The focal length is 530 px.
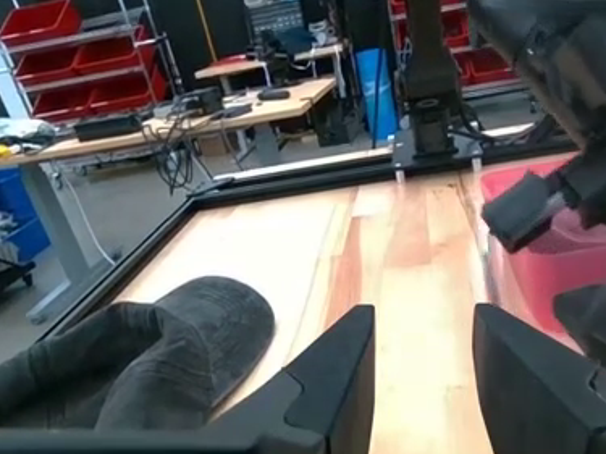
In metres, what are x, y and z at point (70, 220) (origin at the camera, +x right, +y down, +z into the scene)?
(-1.324, -0.034, 3.236)

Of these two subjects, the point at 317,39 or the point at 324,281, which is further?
the point at 317,39

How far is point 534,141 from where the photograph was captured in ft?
2.32

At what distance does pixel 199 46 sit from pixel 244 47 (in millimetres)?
386

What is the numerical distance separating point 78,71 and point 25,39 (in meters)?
0.45

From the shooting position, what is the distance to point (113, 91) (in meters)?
4.85

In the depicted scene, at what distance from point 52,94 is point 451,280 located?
5176 millimetres

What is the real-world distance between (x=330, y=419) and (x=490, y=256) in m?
0.46

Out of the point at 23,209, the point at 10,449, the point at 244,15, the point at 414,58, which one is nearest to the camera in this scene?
the point at 10,449

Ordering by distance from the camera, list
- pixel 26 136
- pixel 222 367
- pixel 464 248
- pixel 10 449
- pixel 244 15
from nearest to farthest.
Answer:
pixel 10 449, pixel 222 367, pixel 464 248, pixel 26 136, pixel 244 15

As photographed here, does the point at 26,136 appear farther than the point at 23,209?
No

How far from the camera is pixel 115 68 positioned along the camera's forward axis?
4671 mm

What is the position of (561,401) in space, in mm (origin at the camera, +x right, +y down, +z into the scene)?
(32, 22, 61)

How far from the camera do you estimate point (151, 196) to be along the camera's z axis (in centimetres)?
395.8

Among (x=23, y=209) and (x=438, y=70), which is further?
(x=23, y=209)

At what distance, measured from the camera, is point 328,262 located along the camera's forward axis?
0.56 meters

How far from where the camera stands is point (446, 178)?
71.0 centimetres

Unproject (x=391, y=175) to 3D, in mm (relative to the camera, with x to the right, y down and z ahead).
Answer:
(131, -76, 760)

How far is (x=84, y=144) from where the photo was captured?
2342mm

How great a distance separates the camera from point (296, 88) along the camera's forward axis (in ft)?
8.36

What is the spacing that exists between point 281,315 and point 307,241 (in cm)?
15.9

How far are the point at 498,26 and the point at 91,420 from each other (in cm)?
38.4

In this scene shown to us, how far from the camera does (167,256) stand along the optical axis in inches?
27.63
